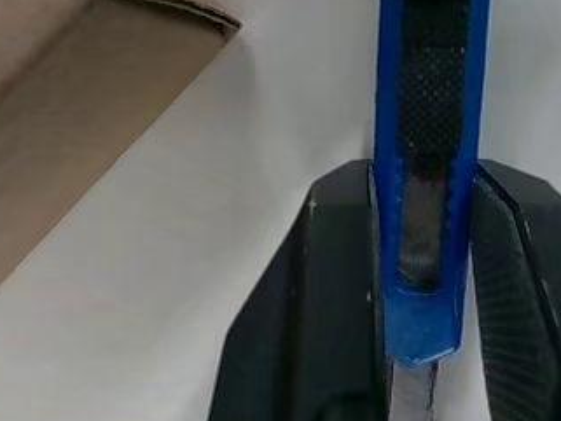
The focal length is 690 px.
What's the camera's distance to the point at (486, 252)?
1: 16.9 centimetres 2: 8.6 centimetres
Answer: 2
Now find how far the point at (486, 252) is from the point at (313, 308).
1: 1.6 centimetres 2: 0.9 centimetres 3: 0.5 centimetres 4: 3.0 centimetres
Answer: 4
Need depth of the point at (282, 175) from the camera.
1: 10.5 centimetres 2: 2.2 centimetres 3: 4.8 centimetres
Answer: 1
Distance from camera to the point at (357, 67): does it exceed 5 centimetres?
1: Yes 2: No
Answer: 1
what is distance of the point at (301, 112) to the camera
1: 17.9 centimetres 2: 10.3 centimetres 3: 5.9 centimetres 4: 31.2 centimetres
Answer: 2
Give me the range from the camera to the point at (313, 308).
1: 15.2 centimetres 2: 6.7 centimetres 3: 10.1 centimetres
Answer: 2
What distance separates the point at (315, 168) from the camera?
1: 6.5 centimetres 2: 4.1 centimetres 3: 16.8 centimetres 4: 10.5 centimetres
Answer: 4
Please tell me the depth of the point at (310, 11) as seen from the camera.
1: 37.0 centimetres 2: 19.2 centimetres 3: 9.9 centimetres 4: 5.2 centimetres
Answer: 3
